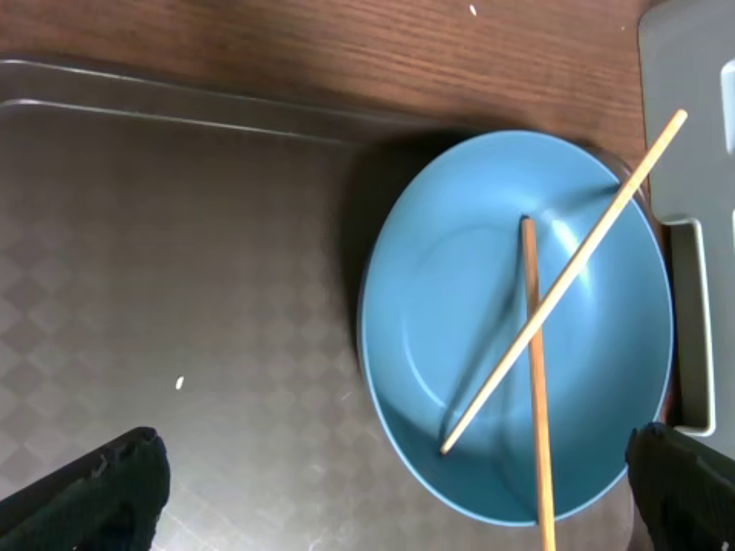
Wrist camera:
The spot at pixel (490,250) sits 30.1 cm from the camera.
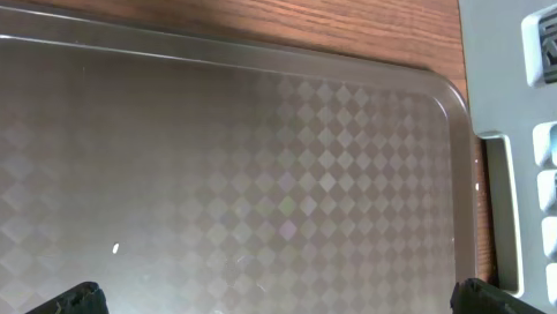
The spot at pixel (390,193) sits 32.3 cm from the camera.
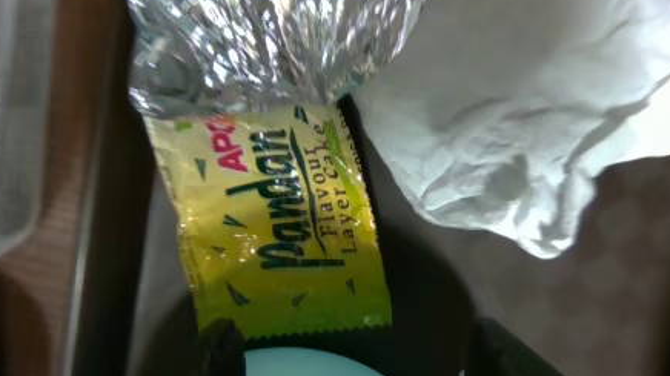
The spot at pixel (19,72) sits 11.9 cm from the camera.
